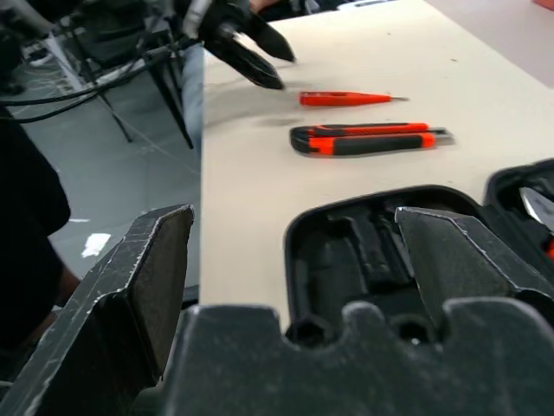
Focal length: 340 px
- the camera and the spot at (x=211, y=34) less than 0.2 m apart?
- no
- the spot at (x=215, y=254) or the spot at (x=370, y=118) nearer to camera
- The spot at (x=215, y=254), it seems.
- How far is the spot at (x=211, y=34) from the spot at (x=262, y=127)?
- It's about 0.113 m.
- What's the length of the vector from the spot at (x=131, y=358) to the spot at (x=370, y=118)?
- Somewhere around 0.349 m.
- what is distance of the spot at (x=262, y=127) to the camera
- 0.382 m or so.
